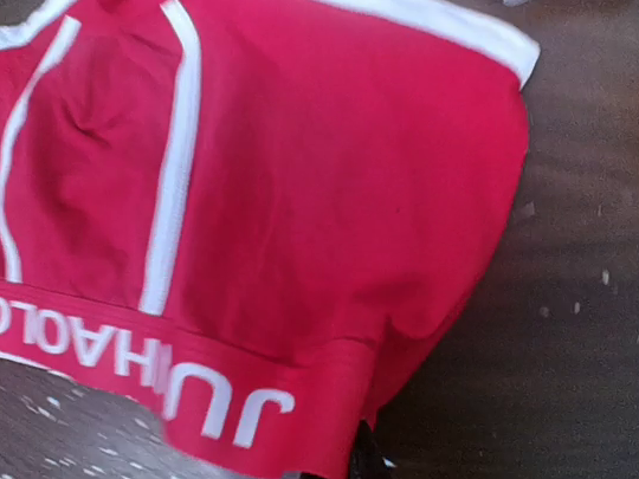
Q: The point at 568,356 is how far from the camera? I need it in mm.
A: 112mm
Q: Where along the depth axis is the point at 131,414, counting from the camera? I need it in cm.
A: 13cm
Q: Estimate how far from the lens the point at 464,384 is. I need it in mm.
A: 117mm
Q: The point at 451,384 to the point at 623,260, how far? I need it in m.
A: 0.08m
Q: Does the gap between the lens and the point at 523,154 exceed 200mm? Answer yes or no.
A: no
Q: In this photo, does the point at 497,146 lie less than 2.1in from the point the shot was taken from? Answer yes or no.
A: no
